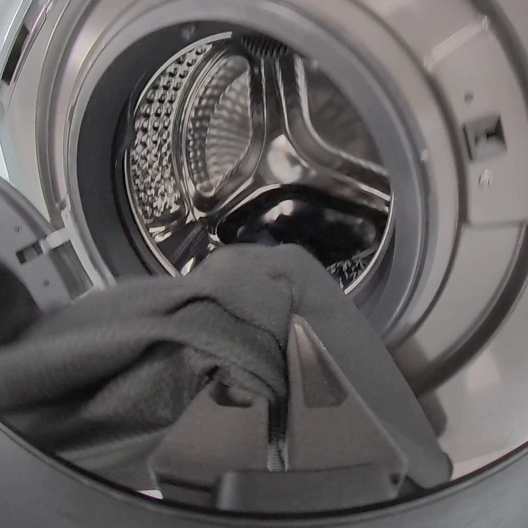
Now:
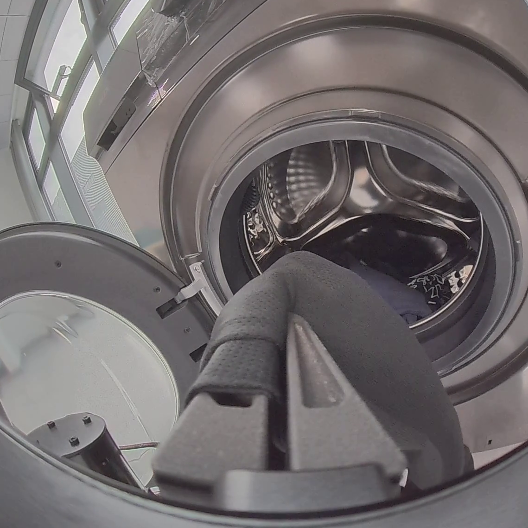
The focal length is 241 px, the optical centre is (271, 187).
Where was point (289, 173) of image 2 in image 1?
[206, 137]
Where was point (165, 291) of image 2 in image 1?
[27, 233]
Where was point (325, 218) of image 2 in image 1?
[240, 189]
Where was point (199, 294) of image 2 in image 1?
[67, 243]
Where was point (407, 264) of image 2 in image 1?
[333, 249]
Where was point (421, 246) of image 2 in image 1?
[347, 230]
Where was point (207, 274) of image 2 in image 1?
[75, 221]
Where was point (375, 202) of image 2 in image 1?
[294, 172]
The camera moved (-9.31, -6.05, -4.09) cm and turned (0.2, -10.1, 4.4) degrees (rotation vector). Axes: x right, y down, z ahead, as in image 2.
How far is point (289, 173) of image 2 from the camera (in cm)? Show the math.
Same point in image 1: (206, 137)
Lens distortion: small
Corrected for the turn = (206, 137) rotated by (-0.2, 10.1, -4.4) degrees = (246, 143)
Parallax in x = 246 - 289 = -43 px
Pixels from centre = 246 - 271 = -25 px
Depth = (focal length × move right - pixels from centre × move ahead) / parallax = (241 × (-9.31) - (-25) × (-4.09)) / (-43) = (-2243.71 - 102.25) / (-43) = -2345.96 / (-43) = 54.6 cm
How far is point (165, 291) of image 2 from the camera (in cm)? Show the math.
Same point in image 1: (27, 233)
Lens distortion: too large to triangulate
Depth by eye ≈ 27.2 cm
